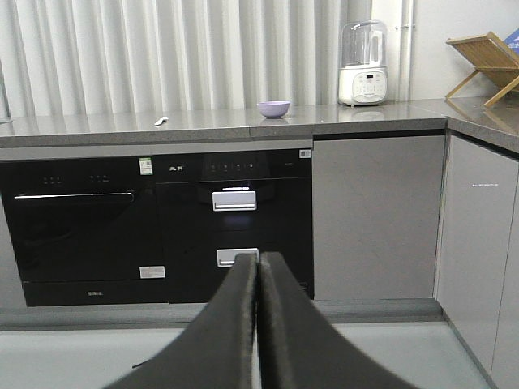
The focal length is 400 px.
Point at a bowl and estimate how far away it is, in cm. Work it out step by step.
Pixel: (272, 109)
Opposite edges: (259, 109), (287, 109)
Size in the image = 287 - 259 = 28 px
Actual size ≈ 10.9 cm
Distance from the camera = focal length × actual size / size in the image = 400 × 10.9 / 28 = 155.7 cm
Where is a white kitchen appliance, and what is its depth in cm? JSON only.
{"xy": [362, 72], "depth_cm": 173.9}
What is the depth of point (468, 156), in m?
1.247
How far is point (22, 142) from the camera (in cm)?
145.4
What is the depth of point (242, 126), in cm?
143.9
